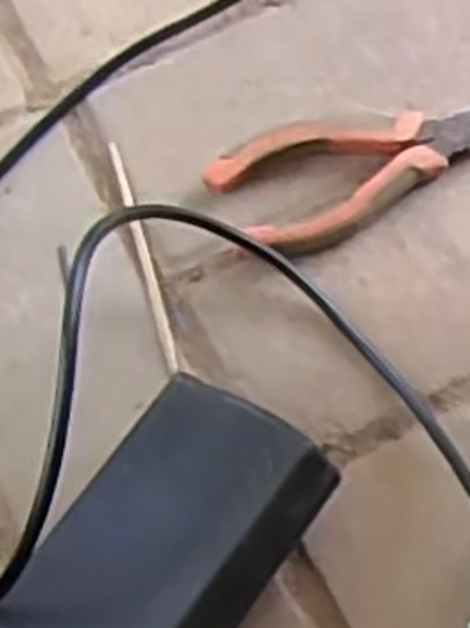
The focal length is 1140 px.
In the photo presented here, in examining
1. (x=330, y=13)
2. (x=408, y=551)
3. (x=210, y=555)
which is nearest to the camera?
(x=210, y=555)

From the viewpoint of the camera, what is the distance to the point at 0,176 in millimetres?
505

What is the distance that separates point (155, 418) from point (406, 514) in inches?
4.13

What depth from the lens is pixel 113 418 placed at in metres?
0.463

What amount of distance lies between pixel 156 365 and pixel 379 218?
112 millimetres

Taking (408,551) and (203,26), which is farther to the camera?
(203,26)

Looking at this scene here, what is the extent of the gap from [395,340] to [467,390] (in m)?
0.036

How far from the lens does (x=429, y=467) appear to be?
447mm

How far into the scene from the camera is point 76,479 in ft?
1.501

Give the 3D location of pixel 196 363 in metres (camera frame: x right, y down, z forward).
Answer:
(-0.016, 0.021, 0.472)

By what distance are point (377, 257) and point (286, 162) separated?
0.184 ft

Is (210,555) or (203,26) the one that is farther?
(203,26)

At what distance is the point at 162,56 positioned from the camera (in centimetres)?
51.8

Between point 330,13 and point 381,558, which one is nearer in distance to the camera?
point 381,558

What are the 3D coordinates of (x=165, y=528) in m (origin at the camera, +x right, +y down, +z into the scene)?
(-0.025, 0.077, 0.408)

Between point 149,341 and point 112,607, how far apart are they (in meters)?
0.118

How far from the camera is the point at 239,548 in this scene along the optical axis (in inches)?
15.52

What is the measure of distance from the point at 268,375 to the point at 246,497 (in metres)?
0.079

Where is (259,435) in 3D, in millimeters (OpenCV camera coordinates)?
(9, 44, 409)

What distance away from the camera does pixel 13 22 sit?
0.535 m

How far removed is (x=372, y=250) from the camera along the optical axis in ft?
1.577

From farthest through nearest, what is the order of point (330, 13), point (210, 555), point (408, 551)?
1. point (330, 13)
2. point (408, 551)
3. point (210, 555)

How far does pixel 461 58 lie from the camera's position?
507mm
